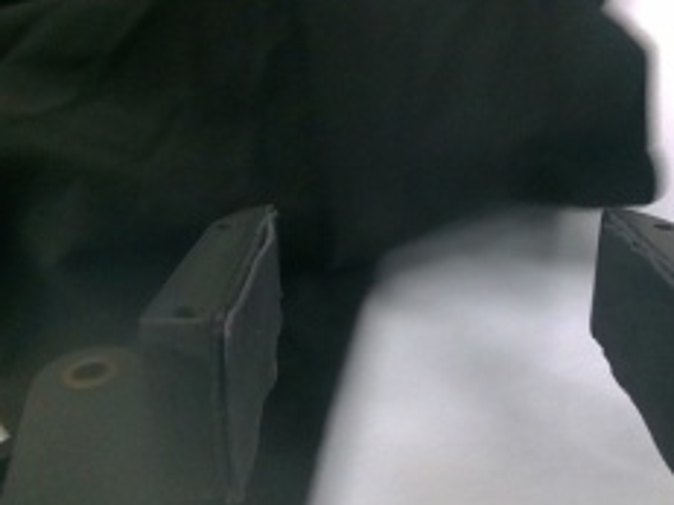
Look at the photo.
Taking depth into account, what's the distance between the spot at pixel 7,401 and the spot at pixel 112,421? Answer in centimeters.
8.5

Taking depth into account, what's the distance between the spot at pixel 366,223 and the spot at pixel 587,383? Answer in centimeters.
6.3

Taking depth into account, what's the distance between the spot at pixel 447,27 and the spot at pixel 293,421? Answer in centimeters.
9.6

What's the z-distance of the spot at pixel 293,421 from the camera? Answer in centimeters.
13.6

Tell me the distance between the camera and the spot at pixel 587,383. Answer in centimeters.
14.1

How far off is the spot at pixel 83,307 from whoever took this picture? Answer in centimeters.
14.1

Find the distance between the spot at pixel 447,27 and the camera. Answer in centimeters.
14.6

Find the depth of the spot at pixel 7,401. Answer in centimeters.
13.3

